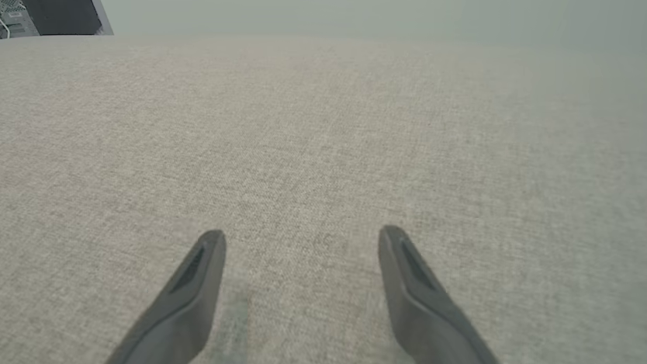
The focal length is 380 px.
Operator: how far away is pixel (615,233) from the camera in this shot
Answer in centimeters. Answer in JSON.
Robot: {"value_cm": 12.3}
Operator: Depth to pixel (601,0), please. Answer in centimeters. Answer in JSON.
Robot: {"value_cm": 46.6}
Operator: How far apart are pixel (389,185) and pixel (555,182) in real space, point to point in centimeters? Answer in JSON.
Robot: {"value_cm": 5.9}
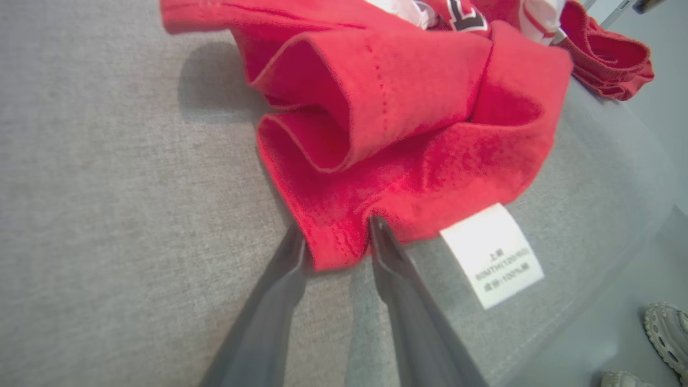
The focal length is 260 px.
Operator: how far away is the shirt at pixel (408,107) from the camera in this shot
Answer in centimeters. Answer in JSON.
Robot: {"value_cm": 9.5}
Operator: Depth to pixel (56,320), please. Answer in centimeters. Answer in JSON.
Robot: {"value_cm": 6.6}
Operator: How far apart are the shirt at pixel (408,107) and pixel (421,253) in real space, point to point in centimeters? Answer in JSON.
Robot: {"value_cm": 6.2}
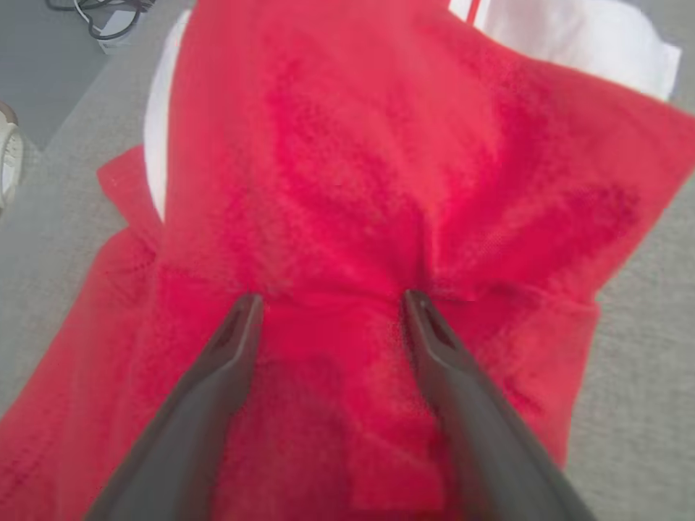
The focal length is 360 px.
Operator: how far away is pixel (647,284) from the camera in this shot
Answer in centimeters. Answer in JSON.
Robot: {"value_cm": 12.4}
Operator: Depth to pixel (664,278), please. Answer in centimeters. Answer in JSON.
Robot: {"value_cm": 12.5}
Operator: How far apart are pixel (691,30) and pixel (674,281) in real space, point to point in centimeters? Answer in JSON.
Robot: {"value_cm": 16.4}
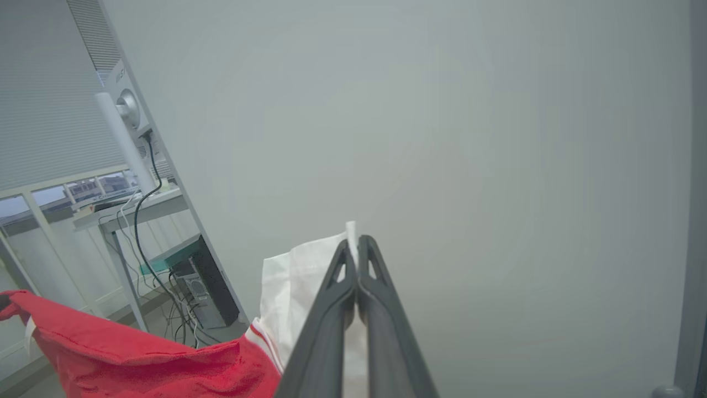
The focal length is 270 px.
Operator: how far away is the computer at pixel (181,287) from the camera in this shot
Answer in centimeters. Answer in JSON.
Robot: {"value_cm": 123.7}
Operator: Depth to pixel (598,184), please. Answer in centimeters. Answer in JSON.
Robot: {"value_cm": 33.6}
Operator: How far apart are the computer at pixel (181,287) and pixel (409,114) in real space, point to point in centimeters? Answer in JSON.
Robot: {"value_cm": 129.2}
